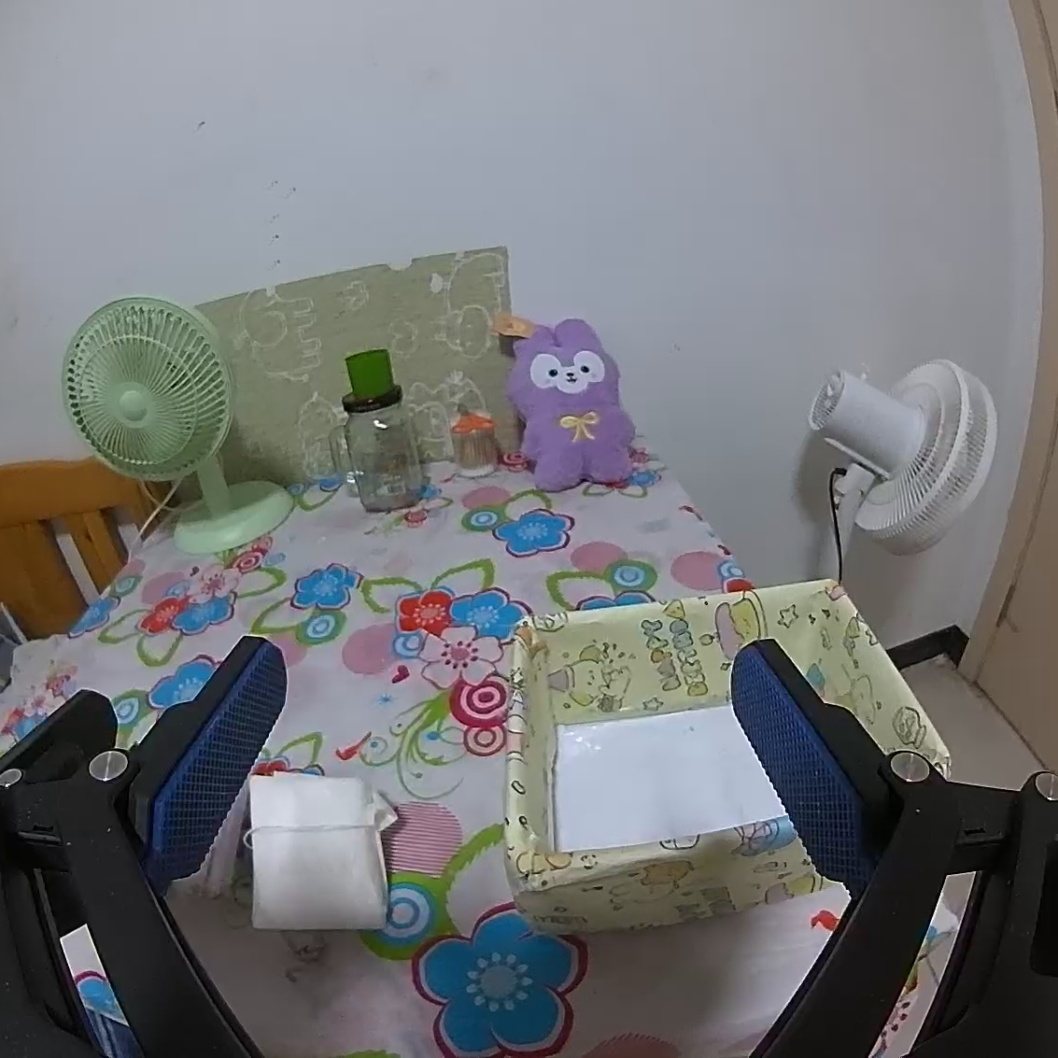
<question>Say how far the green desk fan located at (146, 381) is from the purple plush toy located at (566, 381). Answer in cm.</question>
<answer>48</answer>
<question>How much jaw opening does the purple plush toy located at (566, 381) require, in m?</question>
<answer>0.12</answer>
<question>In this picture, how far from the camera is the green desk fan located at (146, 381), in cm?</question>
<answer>50</answer>
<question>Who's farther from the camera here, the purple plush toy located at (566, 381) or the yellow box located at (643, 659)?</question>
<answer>purple plush toy</answer>
